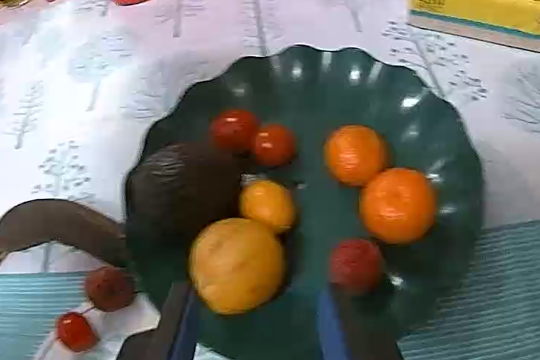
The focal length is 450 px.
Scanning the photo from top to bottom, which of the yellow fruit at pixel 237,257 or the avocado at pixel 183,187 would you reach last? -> The yellow fruit
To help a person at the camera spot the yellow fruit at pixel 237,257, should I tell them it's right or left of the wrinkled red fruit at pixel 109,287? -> Right
